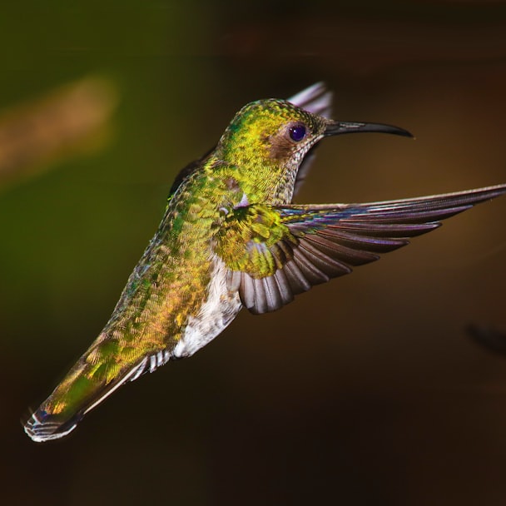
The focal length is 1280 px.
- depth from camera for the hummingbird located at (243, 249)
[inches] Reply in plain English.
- The hummingbird located at (243, 249) appears at a camera distance of 11.2 inches.
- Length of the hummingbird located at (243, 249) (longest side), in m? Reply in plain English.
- The longest visible dimension of the hummingbird located at (243, 249) is 0.106 meters.
